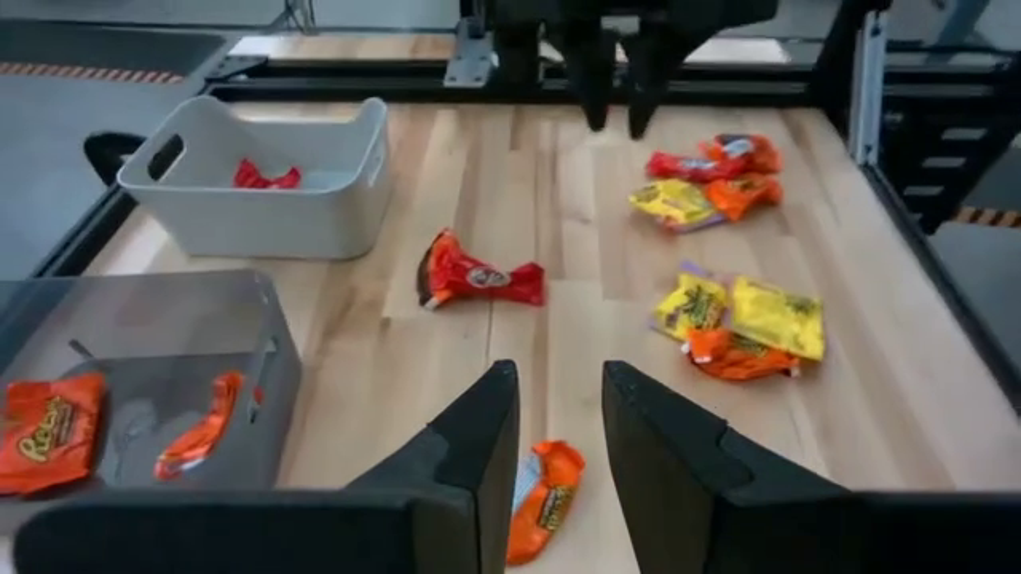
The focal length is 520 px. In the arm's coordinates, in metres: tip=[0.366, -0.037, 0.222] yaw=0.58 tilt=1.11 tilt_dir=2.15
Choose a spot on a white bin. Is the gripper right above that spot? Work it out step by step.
White bin: at (313, 222)
Spot straight below the gripper: below the picture
Offset right in the picture ≈ -0.171 m
Offset up in the picture ≈ 0.259 m
Picture right, in the arm's axes = (cos(yaw), sin(yaw)) = (cos(0.58), sin(0.58)) = (0.836, 0.548)
Picture up, in the arm's axes = (-sin(yaw), cos(yaw)) = (-0.548, 0.836)
Move = offset right × picture right + offset up × picture up = -0.171 × (0.836, 0.548) + 0.259 × (-0.548, 0.836) = (-0.285, 0.123) m
Goal = tip + move = (0.366, -0.037) + (-0.285, 0.123) = (0.081, 0.086) m
Distance to move = √((-0.285)² + 0.123²) = 0.310 m
Lined up (within 0.02 m)? 0.310 ≥ 0.02, so no
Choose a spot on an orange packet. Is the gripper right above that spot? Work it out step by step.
Orange packet: at (55, 407)
Spot straight below the gripper: below the picture
Offset right in the picture ≈ -0.309 m
Offset up in the picture ≈ 0.112 m
Picture right, in the arm's axes = (cos(yaw), sin(yaw)) = (cos(0.58), sin(0.58)) = (0.836, 0.548)
Picture up, in the arm's axes = (-sin(yaw), cos(yaw)) = (-0.548, 0.836)
Move = offset right × picture right + offset up × picture up = -0.309 × (0.836, 0.548) + 0.112 × (-0.548, 0.836) = (-0.320, -0.076) m
Goal = tip + move = (0.366, -0.037) + (-0.320, -0.076) = (0.046, -0.113) m
Distance to move = √((-0.320)² + (-0.076)²) = 0.329 m
Lined up (within 0.02 m)? 0.329 ≥ 0.02, so no
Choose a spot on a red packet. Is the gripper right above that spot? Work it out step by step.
Red packet: at (455, 276)
Spot straight below the gripper: below the picture
Offset right in the picture ≈ -0.058 m
Offset up in the picture ≈ 0.226 m
Picture right, in the arm's axes = (cos(yaw), sin(yaw)) = (cos(0.58), sin(0.58)) = (0.836, 0.548)
Picture up, in the arm's axes = (-sin(yaw), cos(yaw)) = (-0.548, 0.836)
Move = offset right × picture right + offset up × picture up = -0.058 × (0.836, 0.548) + 0.226 × (-0.548, 0.836) = (-0.172, 0.157) m
Goal = tip + move = (0.366, -0.037) + (-0.172, 0.157) = (0.194, 0.120) m
Distance to move = √((-0.172)² + 0.157²) = 0.233 m
Lined up (within 0.02 m)? 0.233 ≥ 0.02, so no
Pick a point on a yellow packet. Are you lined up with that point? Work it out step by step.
Yellow packet: at (774, 316)
Spot straight below the gripper: below the picture
Offset right in the picture ≈ 0.185 m
Offset up in the picture ≈ 0.195 m
Picture right, in the arm's axes = (cos(yaw), sin(yaw)) = (cos(0.58), sin(0.58)) = (0.836, 0.548)
Picture up, in the arm's axes = (-sin(yaw), cos(yaw)) = (-0.548, 0.836)
Move = offset right × picture right + offset up × picture up = 0.185 × (0.836, 0.548) + 0.195 × (-0.548, 0.836) = (0.048, 0.264) m
Goal = tip + move = (0.366, -0.037) + (0.048, 0.264) = (0.414, 0.227) m
Distance to move = √(0.048² + 0.264²) = 0.268 m
Lined up (within 0.02 m)? 0.268 ≥ 0.02, so no
